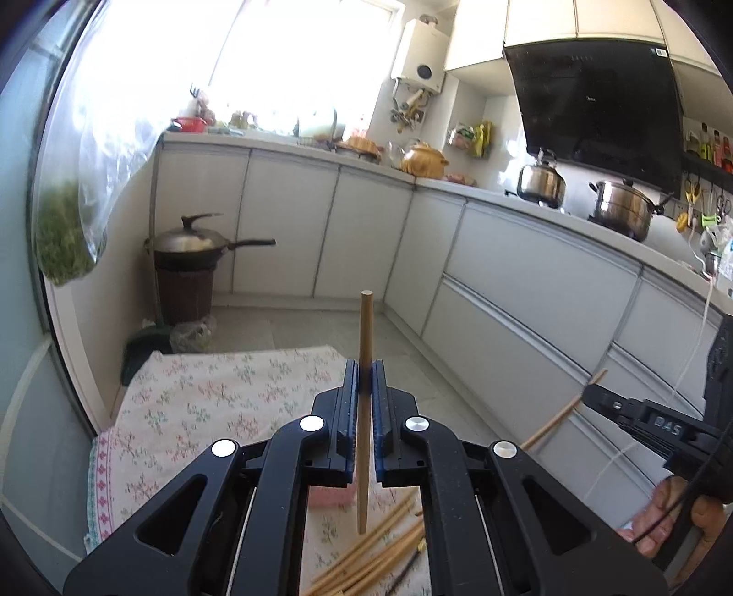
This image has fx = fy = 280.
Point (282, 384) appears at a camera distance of 0.55 m.
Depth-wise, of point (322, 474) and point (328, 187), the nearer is point (322, 474).
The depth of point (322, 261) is 1.36 m.
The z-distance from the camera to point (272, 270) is 1.28 m.
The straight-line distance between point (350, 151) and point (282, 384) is 1.26 m.
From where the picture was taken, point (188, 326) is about 0.75 m away.
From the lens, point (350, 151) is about 1.36 m away.
